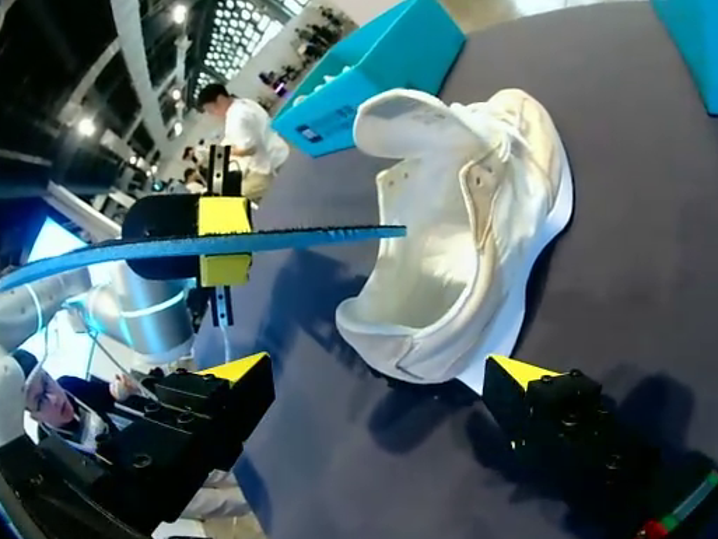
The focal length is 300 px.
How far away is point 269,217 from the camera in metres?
0.722

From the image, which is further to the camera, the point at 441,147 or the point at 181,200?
the point at 181,200

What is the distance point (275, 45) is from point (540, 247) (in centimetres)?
758.1

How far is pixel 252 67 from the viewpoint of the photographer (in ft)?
18.235

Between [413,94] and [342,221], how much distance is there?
0.330m

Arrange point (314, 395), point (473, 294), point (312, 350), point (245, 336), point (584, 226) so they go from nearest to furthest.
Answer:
point (473, 294)
point (584, 226)
point (314, 395)
point (312, 350)
point (245, 336)

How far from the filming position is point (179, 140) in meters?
5.925

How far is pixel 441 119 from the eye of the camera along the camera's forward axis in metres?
0.138

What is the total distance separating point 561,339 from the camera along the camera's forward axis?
0.552ft

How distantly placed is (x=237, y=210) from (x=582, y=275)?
0.765 ft

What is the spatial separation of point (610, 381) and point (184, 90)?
846.0cm

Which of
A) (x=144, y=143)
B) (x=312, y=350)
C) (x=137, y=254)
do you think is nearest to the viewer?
(x=137, y=254)

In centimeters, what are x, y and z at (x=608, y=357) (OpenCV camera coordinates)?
(16.3, 6.3, 13.7)

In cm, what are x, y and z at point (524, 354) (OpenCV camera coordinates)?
(12.0, 6.5, 18.5)

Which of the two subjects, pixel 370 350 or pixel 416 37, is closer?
pixel 370 350

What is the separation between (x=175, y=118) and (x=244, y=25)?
284.6 cm

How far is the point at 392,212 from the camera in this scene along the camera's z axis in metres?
0.206

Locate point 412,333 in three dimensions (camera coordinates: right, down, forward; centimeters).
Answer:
(2.7, 3.4, 14.9)

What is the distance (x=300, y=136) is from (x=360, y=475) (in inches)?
24.76

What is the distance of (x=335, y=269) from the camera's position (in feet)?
1.331

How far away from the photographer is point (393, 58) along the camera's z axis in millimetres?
354

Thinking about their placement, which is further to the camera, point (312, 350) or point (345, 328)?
point (312, 350)

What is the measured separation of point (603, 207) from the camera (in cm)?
17.3
